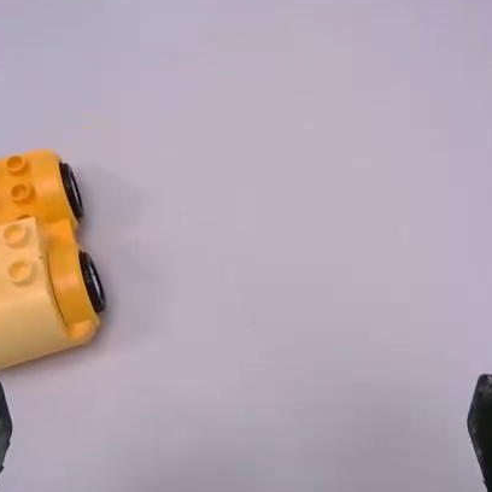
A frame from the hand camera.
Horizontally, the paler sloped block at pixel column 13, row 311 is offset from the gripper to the left.
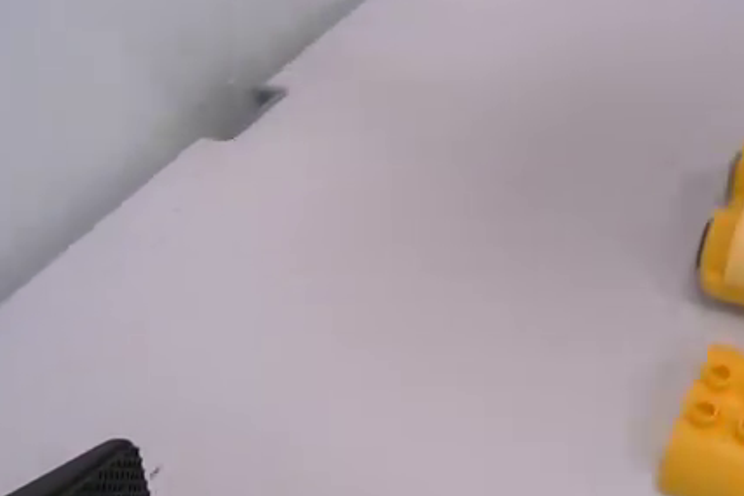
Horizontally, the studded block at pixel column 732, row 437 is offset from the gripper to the right.
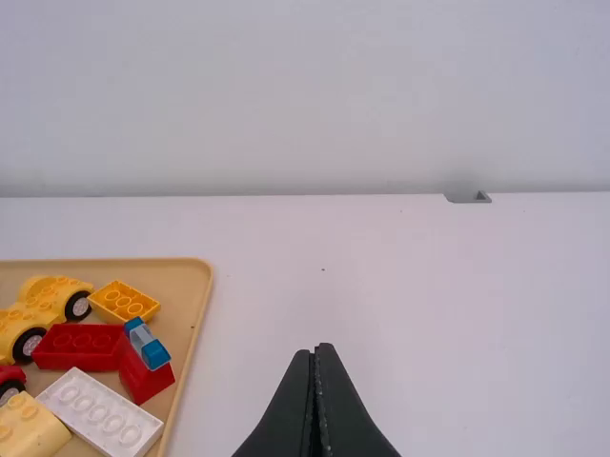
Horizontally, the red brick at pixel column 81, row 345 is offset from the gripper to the left.
